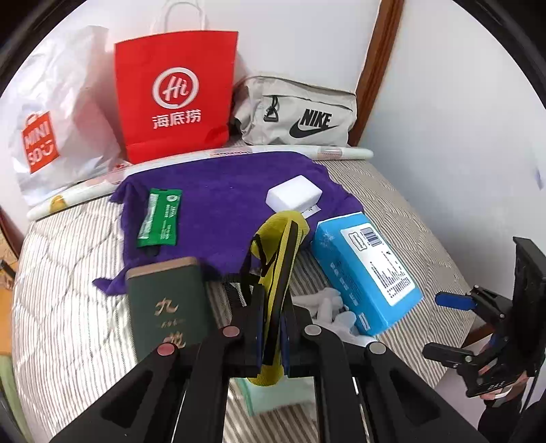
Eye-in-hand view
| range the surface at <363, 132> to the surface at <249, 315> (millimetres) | 800 |
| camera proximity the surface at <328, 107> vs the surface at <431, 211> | surface at <328, 107> |
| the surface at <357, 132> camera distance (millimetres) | 669 |
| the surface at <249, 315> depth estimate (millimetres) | 88 |
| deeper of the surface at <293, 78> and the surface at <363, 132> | surface at <363, 132> |
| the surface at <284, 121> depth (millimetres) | 412 |
